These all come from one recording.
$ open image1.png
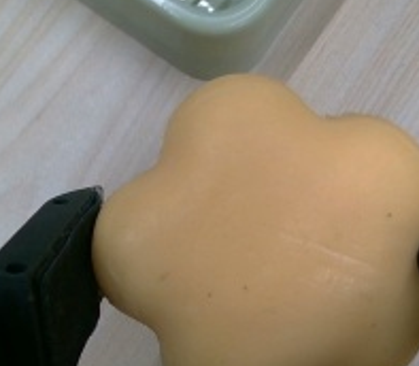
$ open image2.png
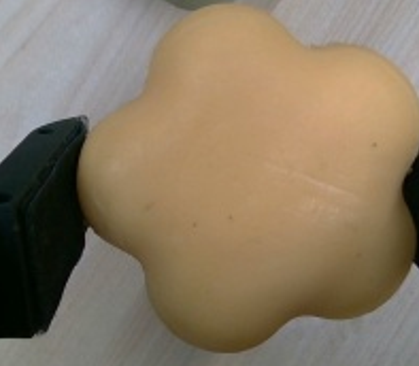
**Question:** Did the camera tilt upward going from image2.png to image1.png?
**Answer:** yes

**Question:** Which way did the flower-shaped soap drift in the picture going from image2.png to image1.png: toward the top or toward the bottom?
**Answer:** toward the bottom

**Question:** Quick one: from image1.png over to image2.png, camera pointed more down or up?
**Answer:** down

